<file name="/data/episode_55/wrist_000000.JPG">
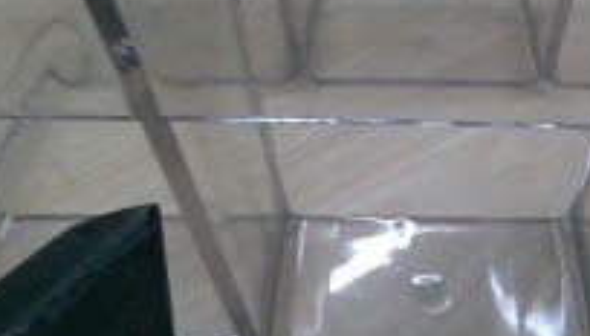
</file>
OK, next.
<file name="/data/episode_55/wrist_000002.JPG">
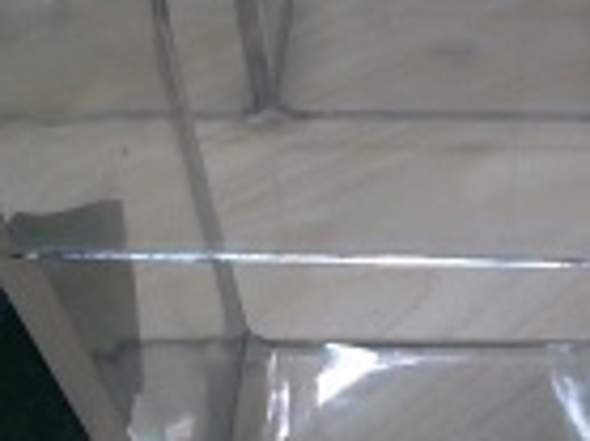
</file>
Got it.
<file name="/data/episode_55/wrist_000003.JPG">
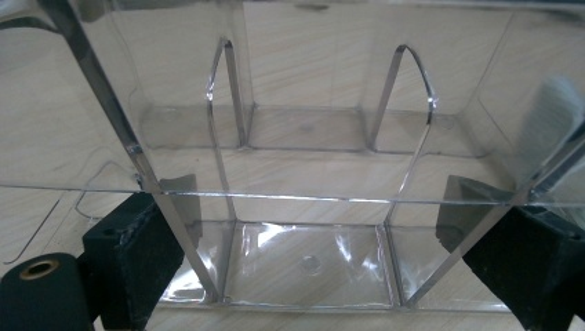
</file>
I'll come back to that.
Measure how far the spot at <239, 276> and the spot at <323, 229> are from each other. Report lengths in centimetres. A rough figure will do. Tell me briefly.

Roughly 5 centimetres.

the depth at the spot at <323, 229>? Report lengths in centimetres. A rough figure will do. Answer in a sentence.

I'd estimate 16 centimetres.

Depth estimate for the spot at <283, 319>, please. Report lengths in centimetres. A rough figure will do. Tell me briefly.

13 centimetres or so.

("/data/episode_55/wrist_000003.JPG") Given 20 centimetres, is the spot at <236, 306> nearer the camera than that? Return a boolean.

true

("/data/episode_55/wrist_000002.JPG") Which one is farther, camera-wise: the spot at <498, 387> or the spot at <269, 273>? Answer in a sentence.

The more distant is the spot at <269, 273>.

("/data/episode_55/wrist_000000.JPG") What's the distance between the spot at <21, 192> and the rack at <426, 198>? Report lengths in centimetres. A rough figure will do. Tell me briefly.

About 12 centimetres.

